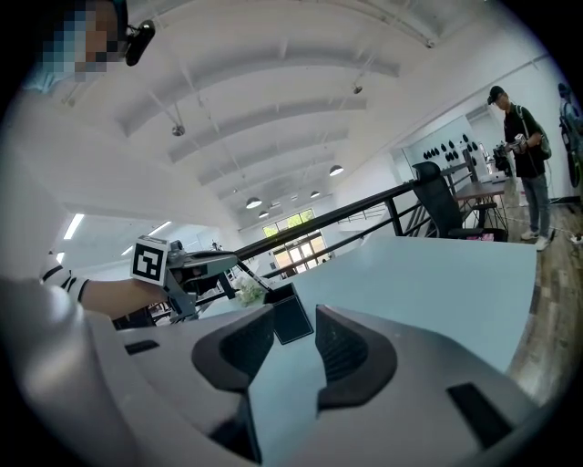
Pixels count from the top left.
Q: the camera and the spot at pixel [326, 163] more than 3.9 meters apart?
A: Yes
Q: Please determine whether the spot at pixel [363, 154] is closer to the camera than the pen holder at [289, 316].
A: No
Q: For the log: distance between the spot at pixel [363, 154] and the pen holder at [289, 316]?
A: Around 5.83 meters
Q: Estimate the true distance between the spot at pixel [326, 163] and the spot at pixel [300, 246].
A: Around 4.54 meters
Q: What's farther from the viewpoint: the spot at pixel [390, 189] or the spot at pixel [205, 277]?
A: The spot at pixel [390, 189]
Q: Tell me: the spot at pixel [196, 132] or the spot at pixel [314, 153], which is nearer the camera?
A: The spot at pixel [196, 132]
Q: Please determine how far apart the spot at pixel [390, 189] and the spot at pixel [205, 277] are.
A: Around 1.32 meters
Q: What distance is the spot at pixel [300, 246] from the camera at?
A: Around 7.77 meters
